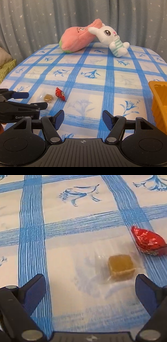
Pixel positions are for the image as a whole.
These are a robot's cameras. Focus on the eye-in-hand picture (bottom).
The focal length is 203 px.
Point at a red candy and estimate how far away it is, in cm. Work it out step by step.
Pixel: (148, 241)
Opposite edges: (146, 253), (153, 231)
Size in the image = √((153 - 146)² + (253 - 231)²) = 23 px
Actual size ≈ 2.1 cm
Distance from the camera = focal length · actual size / size in the image = 203 · 2.1 / 23 = 18.5 cm
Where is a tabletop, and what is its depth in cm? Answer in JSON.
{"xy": [70, 225], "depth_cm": 21.8}
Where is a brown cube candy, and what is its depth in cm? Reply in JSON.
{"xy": [120, 270], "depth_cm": 16.5}
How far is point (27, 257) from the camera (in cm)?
18.9
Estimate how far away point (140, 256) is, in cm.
18.6
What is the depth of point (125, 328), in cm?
13.7
